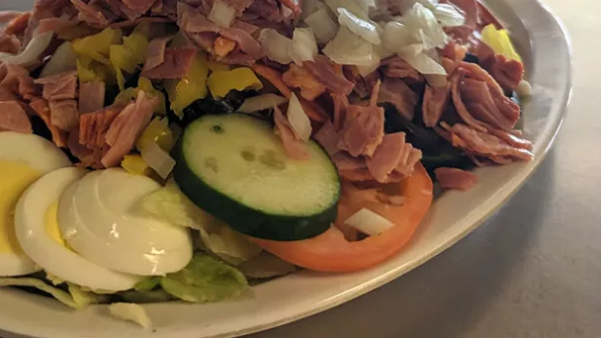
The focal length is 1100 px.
Measured from the camera, the food pile at x=208, y=102 is 37.6 centimetres away.
Measured from the camera, pixel x=54, y=186 is 34.7 centimetres away.
Measured from the camera, the cucumber slice at x=256, y=179 is 34.9 centimetres away.
